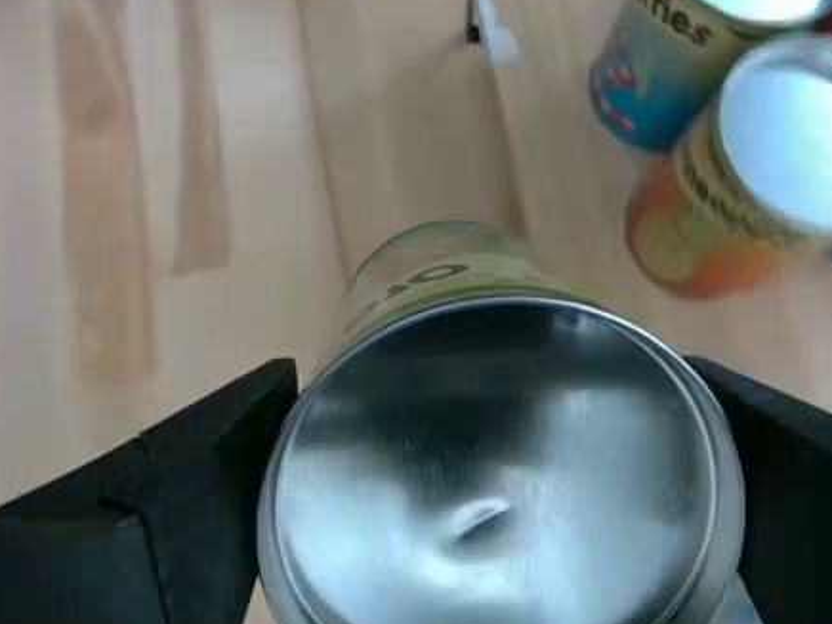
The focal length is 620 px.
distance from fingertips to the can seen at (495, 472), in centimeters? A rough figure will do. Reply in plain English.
The distance from the fingertips to the can seen at (495, 472) is 2 centimeters.

